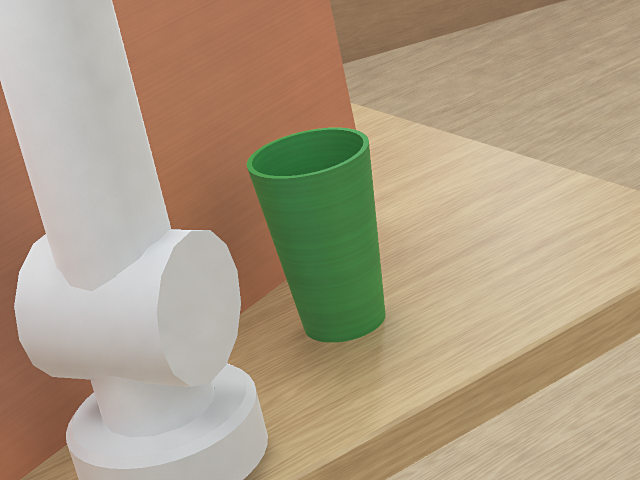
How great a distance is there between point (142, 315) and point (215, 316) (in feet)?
0.17

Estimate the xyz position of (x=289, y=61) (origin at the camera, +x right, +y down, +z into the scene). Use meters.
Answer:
(-0.018, -0.108, 0.863)

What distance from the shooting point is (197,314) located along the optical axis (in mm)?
661

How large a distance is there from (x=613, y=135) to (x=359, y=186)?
218.6 centimetres

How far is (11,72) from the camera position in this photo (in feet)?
2.01

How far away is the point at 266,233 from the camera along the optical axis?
2.838 ft

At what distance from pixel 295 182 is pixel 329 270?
57 millimetres

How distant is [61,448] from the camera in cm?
75.6

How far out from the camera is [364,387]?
75.0cm

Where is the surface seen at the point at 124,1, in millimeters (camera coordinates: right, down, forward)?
(-103, -126, 754)

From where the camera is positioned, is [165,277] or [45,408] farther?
[45,408]

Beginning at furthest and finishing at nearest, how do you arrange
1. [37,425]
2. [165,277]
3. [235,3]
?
[235,3]
[37,425]
[165,277]

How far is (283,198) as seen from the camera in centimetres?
75.6

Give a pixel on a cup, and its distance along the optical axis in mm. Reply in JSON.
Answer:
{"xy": [324, 228], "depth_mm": 762}

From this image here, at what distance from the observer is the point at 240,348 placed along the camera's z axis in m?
0.82

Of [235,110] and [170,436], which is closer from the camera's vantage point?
[170,436]

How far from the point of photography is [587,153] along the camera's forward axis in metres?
2.81

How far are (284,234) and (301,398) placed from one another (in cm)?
8.9
